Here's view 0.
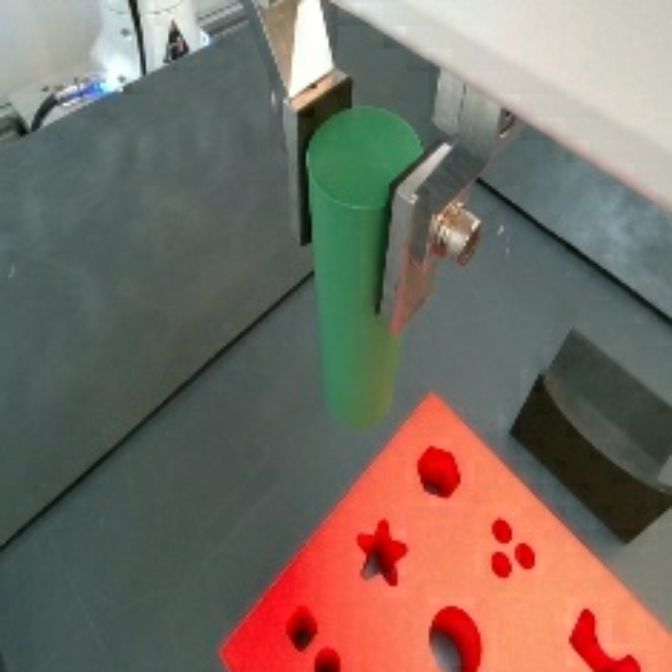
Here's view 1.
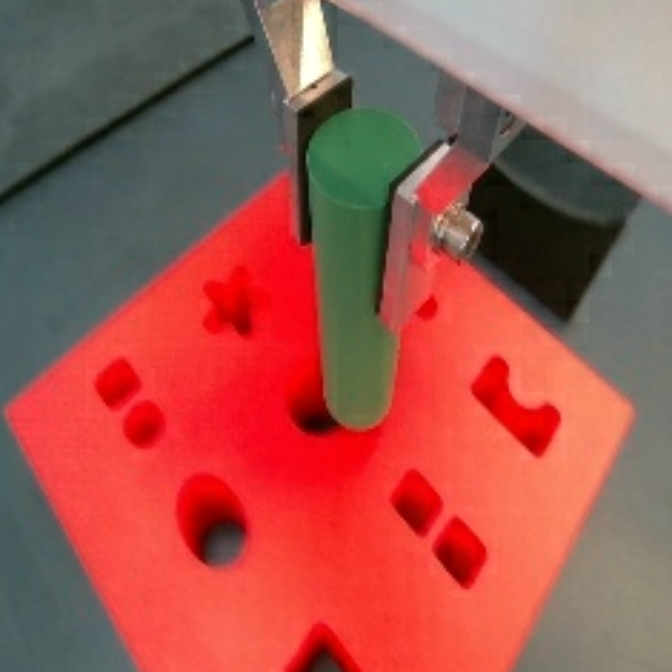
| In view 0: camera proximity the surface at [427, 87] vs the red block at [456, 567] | red block at [456, 567] |
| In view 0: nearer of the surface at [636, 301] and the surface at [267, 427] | surface at [267, 427] |
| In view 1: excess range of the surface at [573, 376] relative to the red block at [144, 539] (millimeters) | 45 |
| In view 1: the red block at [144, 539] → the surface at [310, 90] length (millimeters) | 155 |
